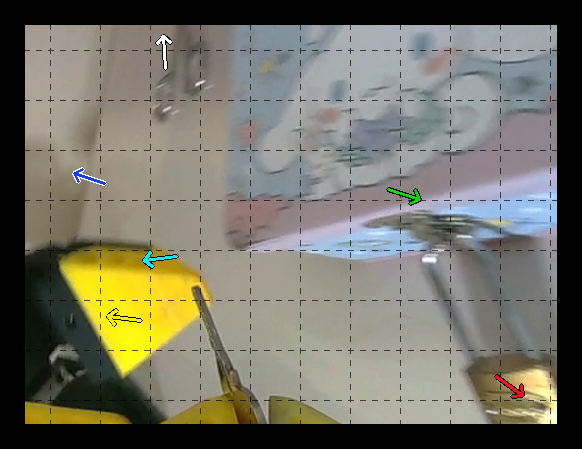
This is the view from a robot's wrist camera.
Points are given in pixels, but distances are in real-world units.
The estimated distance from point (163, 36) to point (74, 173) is 11.5 in.
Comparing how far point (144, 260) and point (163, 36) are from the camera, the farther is point (163, 36).
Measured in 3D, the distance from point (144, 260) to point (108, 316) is 1.1 in.
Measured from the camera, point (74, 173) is 29.3 in away.
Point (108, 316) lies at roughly 8.4 in from the camera.
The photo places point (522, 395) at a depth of 6.7 in.
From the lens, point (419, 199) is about 5.7 in away.
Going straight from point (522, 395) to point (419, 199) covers 3.0 in.
